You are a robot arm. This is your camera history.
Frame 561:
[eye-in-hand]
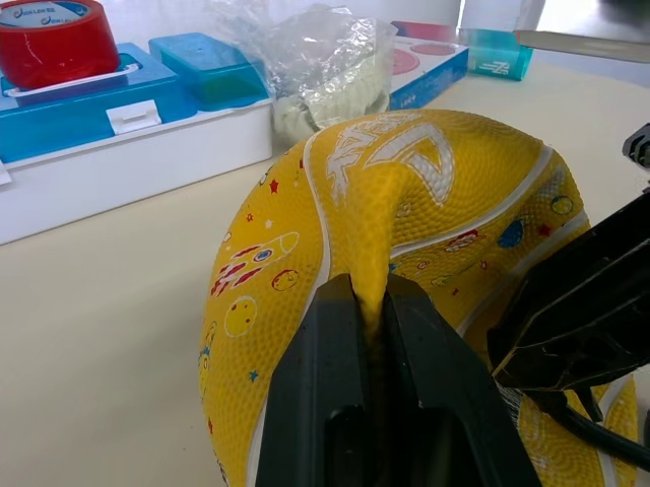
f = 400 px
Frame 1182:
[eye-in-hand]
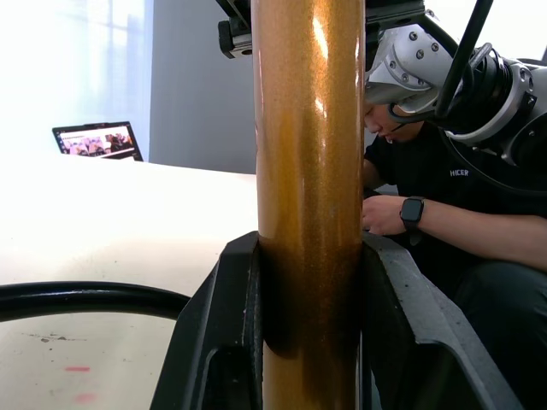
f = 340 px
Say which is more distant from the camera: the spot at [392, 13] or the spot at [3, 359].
the spot at [3, 359]
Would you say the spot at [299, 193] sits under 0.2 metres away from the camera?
yes
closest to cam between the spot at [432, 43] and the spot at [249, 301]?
the spot at [249, 301]
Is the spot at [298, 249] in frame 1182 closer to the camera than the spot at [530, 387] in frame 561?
yes
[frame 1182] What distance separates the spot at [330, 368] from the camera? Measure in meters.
0.079 metres
